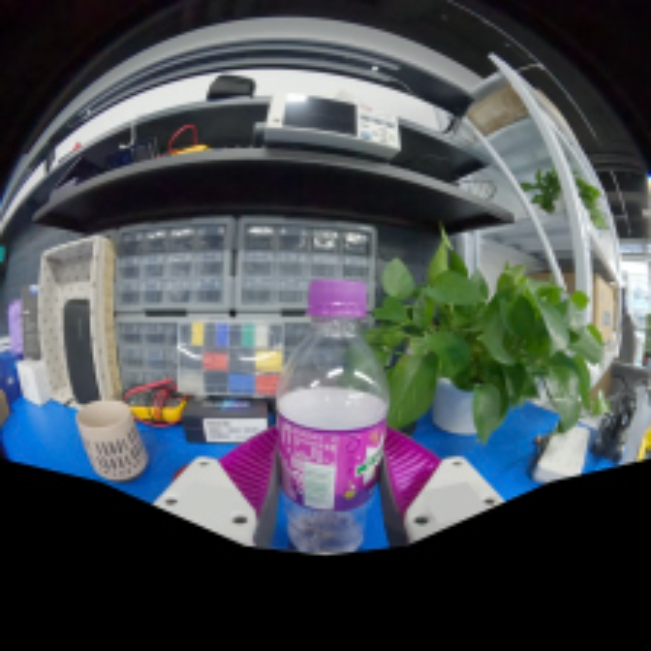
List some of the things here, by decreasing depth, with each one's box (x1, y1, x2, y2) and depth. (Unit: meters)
1. colorful parts organizer box: [177, 320, 285, 398]; 0.407 m
2. black shelf: [35, 148, 512, 235]; 0.378 m
3. yellow multimeter: [128, 398, 186, 424]; 0.357 m
4. black box: [183, 398, 267, 445]; 0.335 m
5. white power strip: [154, 456, 256, 546]; 0.071 m
6. white power strip: [404, 456, 503, 543]; 0.070 m

